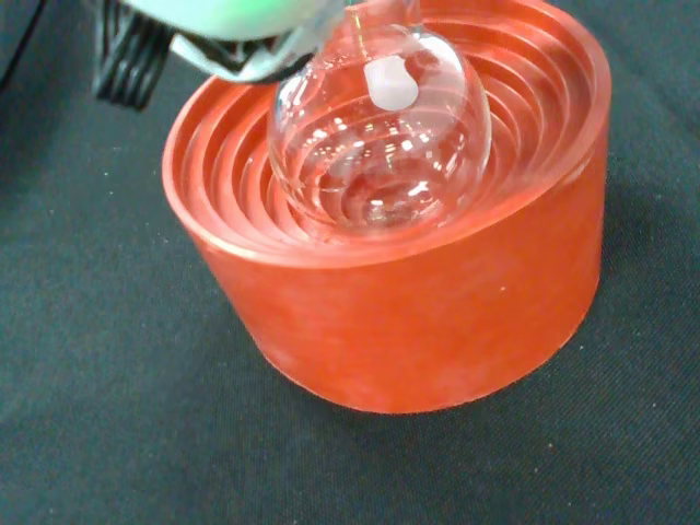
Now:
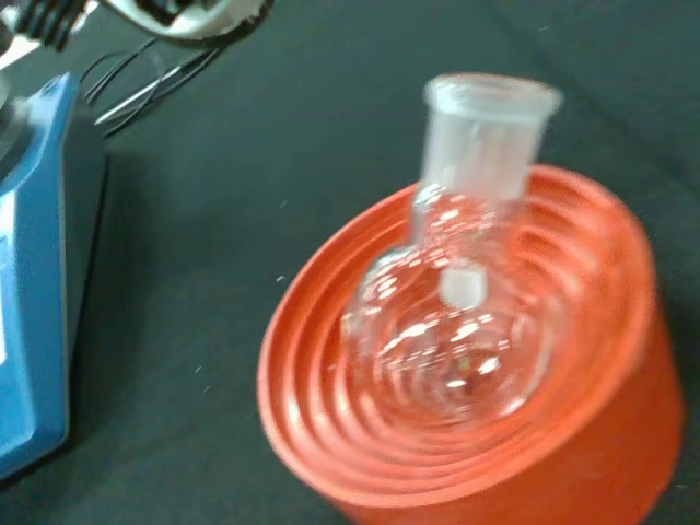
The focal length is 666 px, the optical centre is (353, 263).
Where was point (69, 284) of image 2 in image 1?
out of view
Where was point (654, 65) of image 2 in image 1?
out of view
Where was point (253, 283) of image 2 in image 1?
hidden
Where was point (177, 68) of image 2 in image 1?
out of view
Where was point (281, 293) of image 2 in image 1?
hidden
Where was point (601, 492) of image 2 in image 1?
[502, 313]
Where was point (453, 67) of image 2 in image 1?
out of view
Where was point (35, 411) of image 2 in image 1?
out of view
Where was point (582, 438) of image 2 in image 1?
[501, 234]
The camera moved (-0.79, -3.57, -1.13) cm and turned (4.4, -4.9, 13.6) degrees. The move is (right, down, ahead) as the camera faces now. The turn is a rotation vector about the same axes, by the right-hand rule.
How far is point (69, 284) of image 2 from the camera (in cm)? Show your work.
Match in image 1: out of view, so can't triangulate
Estimated depth: about 31.7 cm
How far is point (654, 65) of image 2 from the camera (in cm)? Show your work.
Match in image 1: out of view, so can't triangulate
Estimated depth: about 25.8 cm
